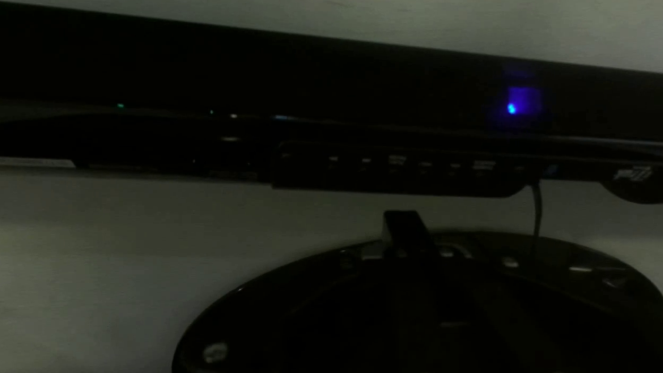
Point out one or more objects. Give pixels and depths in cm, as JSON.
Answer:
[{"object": "blue light", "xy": [511, 109], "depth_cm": 17.1}, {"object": "control strip", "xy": [384, 180], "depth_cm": 16.7}, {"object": "black speaker bar", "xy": [310, 74], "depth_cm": 16.4}]

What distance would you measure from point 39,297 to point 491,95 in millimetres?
293

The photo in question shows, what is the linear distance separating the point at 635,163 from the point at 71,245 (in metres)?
0.309

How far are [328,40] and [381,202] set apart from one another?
11.5 cm

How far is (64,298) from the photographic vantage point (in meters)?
0.255

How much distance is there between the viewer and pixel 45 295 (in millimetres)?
252

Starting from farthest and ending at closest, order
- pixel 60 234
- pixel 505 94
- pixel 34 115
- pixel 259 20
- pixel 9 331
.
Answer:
pixel 9 331
pixel 60 234
pixel 259 20
pixel 505 94
pixel 34 115

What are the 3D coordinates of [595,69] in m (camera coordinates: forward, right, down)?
(0.209, 0.142, -0.063)

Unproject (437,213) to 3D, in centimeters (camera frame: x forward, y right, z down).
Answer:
(26.8, 7.3, 1.9)

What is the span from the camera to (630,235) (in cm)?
29.8

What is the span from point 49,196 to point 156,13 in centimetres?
12.3

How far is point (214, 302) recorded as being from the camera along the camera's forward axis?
270mm

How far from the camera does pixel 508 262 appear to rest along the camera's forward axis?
4.85 inches

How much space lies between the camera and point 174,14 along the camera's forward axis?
203 millimetres

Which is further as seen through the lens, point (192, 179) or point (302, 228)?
point (302, 228)

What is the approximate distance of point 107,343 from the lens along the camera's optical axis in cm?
27.3

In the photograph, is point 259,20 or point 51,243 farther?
point 51,243

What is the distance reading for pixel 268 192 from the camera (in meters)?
0.245
